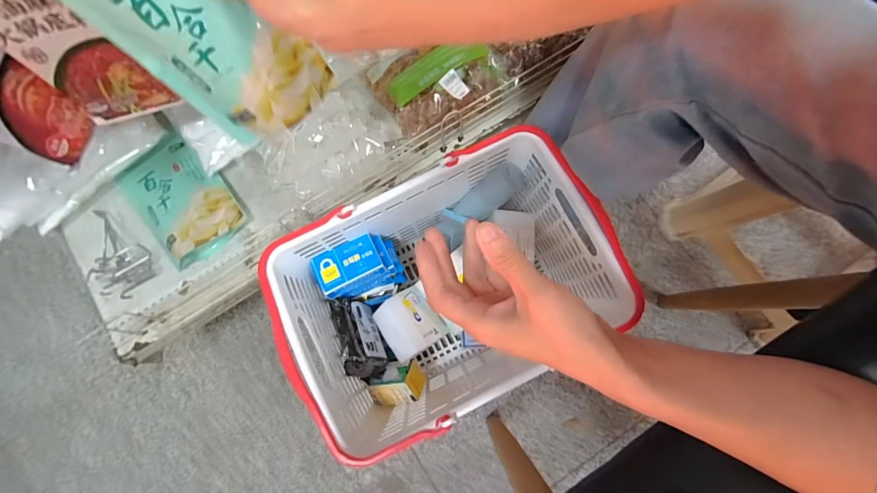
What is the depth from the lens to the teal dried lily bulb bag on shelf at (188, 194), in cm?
58.4
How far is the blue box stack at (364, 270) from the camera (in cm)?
62.1
